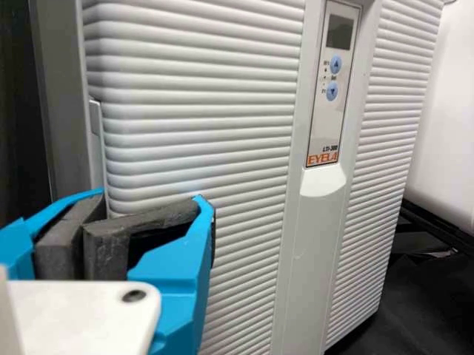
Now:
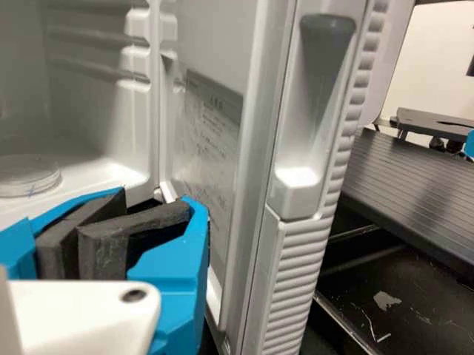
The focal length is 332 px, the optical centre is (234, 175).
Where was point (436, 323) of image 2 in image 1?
out of view
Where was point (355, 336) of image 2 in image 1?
out of view
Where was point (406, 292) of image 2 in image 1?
out of view
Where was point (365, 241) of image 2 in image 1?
out of view
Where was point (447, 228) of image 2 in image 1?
out of view
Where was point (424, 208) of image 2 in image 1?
out of view
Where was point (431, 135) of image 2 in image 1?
out of view
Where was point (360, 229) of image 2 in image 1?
out of view
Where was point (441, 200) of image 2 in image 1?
out of view
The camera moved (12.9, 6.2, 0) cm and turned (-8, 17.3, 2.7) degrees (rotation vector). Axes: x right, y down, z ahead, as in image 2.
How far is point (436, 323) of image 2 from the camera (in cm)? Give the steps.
Match in image 1: out of view, so can't triangulate
Depth by eye ~ 40.9 cm
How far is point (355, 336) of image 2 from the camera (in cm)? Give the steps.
Match in image 1: out of view, so can't triangulate
Depth by eye ~ 32.3 cm
